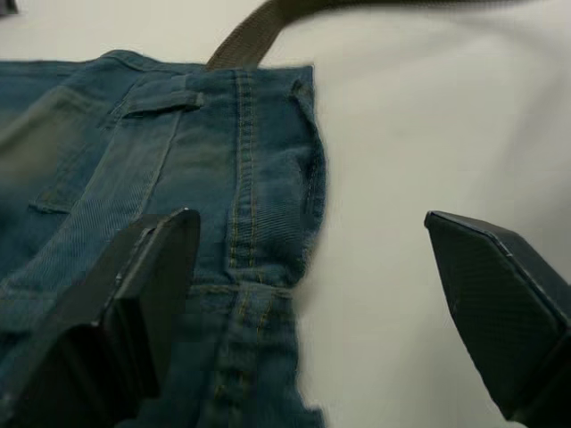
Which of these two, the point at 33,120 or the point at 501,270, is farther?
the point at 33,120

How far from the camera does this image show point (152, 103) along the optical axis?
0.819 ft

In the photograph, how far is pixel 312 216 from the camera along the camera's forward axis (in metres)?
0.170

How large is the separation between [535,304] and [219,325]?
9.2 cm

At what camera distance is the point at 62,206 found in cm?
19.4

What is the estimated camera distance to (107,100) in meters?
0.259

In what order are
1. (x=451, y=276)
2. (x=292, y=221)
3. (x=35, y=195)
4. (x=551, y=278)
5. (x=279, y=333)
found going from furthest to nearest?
(x=35, y=195)
(x=292, y=221)
(x=279, y=333)
(x=451, y=276)
(x=551, y=278)

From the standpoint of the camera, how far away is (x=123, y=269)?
0.209ft

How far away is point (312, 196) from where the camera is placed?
180mm

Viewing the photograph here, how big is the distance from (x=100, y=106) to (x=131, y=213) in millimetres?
126

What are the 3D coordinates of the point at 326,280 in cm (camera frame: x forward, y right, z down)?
(14.2, 1.7, 2.7)

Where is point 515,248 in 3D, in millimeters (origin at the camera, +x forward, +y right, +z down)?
(68, 45, 7)

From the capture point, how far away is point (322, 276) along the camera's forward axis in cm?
14.3

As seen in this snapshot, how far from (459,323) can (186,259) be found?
0.069 metres

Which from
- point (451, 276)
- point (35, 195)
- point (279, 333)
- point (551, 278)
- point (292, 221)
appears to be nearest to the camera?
point (551, 278)

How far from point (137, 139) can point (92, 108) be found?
58 mm

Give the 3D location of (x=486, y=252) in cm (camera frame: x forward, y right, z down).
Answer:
(7.2, 4.2, 0.8)

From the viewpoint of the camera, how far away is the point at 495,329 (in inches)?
2.76

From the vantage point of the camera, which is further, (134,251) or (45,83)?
(45,83)

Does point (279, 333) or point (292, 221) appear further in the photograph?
point (292, 221)

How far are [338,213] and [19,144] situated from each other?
219 mm

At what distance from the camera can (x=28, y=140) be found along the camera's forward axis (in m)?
0.236

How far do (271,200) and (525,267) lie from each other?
4.50 inches
